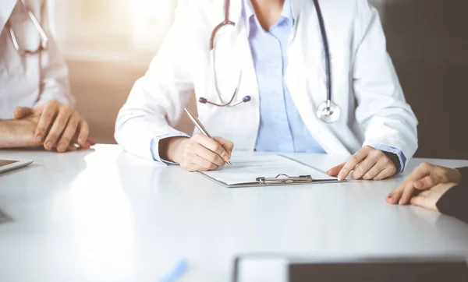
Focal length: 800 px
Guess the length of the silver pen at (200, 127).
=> 0.14 meters
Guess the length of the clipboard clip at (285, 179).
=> 0.09 meters
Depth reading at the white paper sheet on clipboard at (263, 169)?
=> 1.47 meters
